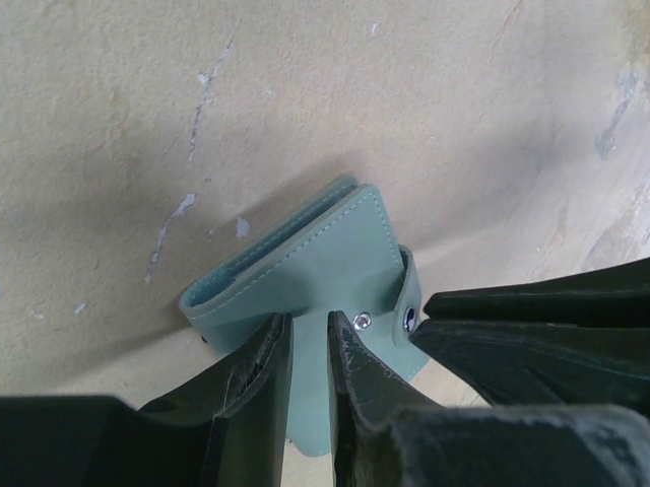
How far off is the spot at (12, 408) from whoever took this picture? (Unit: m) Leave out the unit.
0.032
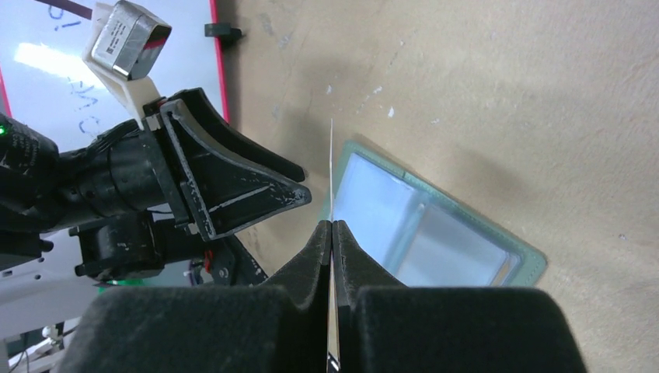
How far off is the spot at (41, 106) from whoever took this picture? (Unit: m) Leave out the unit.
0.423
